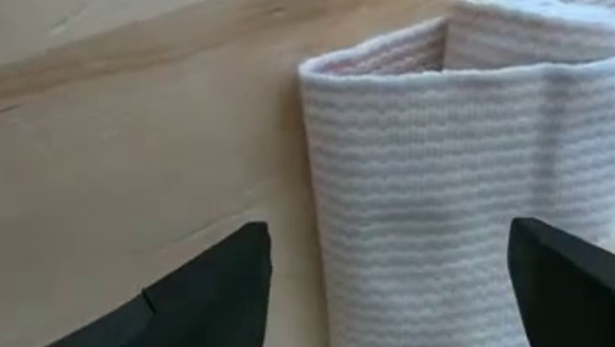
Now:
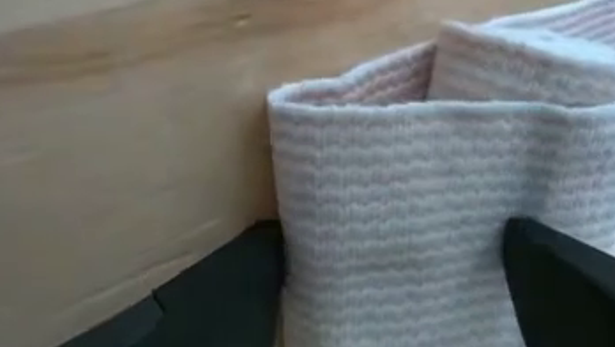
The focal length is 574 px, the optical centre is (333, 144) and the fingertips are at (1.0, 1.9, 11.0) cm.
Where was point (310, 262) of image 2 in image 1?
[338, 212]
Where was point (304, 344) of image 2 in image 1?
[339, 284]
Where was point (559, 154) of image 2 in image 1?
[565, 109]
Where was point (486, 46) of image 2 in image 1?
[487, 14]
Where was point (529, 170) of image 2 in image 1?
[540, 127]
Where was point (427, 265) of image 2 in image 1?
[445, 217]
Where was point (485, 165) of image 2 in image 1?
[499, 126]
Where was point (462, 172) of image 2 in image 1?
[477, 133]
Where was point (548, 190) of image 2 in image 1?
[557, 142]
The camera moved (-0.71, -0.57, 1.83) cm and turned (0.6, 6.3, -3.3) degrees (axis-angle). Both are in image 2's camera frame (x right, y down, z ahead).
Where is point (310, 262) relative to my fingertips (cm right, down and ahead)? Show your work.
Match in image 1: (338, 212)
Lens distortion: small
With the camera's turn undone = (338, 212) rotated by (-0.6, -6.3, 3.3) degrees = (271, 217)
Disparity in y = 217 - 262 = -45 px
Pixels from centre = 217 - 144 = 73 px
Depth = (focal length * move down - pixels from centre * move ahead) / disparity = (574 * (-0.57) - 73 * 1.83) / (-45) = (-327.18 - 133.59) / (-45) = -460.77 / (-45) = 10.2 cm
Right of the camera = (x - centre x) * depth / focal length = (310 - 333) * 10.2 / 574 = -0.4 cm
Down from the camera = (y - centre y) * depth / focal length = (262 - 144) * 10.2 / 574 = 2.1 cm
Offset = (right, down, depth) - fingertips = (-0.4, 2.1, 10.2) - (1.0, 1.9, 11.0) = (-1.4, 0.2, -0.8) cm
Between the fingers? yes
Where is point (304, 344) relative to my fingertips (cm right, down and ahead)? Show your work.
Match in image 1: (339, 284)
Lens distortion: small
With the camera's turn undone = (339, 284) rotated by (-0.6, -6.3, 3.3) degrees = (267, 289)
Disparity in y = 289 - 344 = -55 px
Pixels from centre = 289 - 144 = 145 px
Depth = (focal length * move down - pixels from centre * move ahead) / disparity = (574 * (-0.57) - 145 * 1.83) / (-55) = (-327.18 - 265.35) / (-55) = -592.53 / (-55) = 10.8 cm
Right of the camera = (x - centre x) * depth / focal length = (304 - 333) * 10.8 / 574 = -0.5 cm
Down from the camera = (y - centre y) * depth / focal length = (344 - 144) * 10.8 / 574 = 3.8 cm
Offset = (right, down, depth) - fingertips = (-0.5, 3.8, 10.8) - (1.0, 1.9, 11.0) = (-1.5, 1.9, -0.2) cm
Between the fingers? maybe
